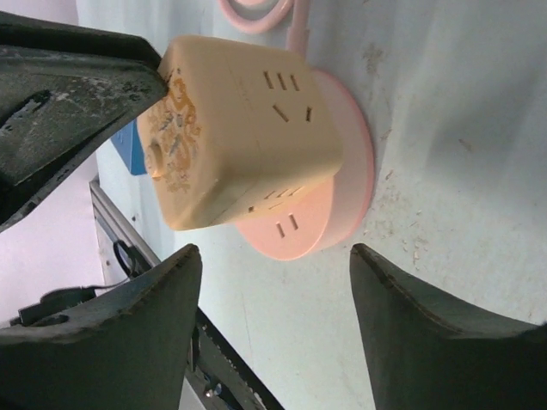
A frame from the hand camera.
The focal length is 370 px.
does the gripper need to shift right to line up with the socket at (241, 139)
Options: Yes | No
No
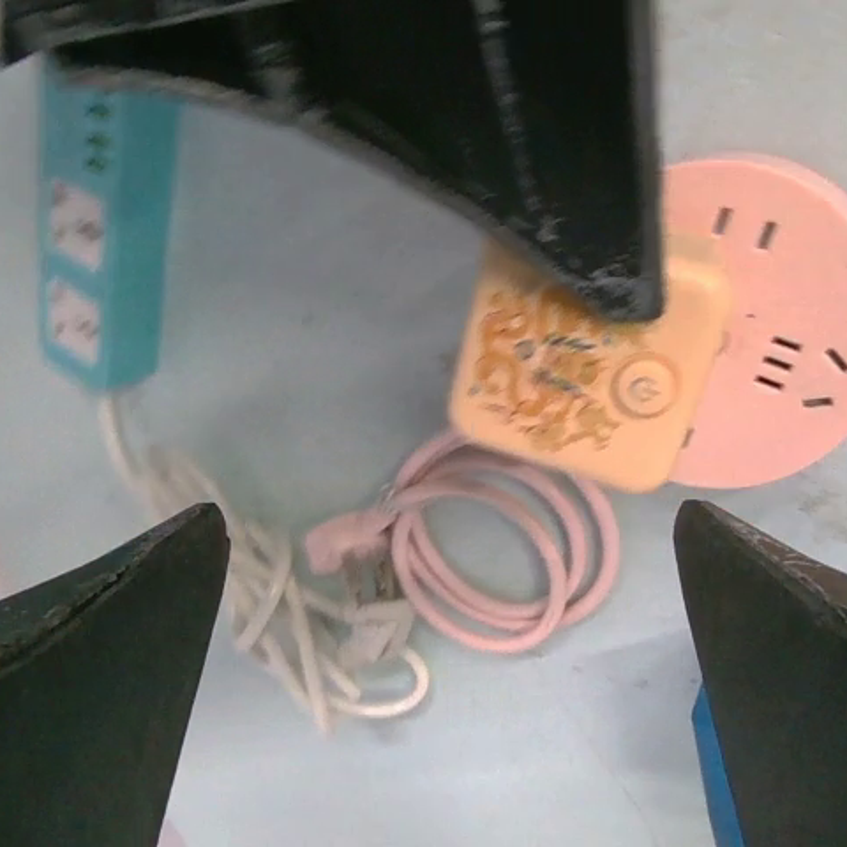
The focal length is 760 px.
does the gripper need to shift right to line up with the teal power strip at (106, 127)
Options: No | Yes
No
